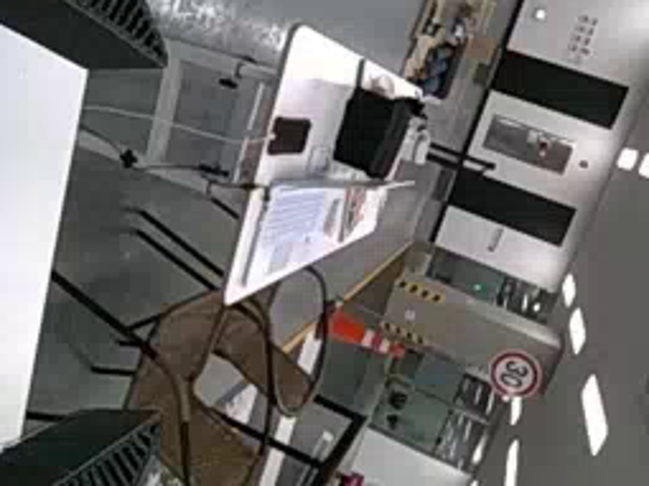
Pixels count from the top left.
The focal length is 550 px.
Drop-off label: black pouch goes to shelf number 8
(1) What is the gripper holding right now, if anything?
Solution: Nothing, it's empty
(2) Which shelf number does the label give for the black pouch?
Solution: The label says it goes to shelf number 8.
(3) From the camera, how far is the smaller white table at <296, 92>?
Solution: 1.15 m
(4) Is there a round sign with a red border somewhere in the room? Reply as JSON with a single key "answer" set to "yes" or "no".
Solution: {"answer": "yes"}
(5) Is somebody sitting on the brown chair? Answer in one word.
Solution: No
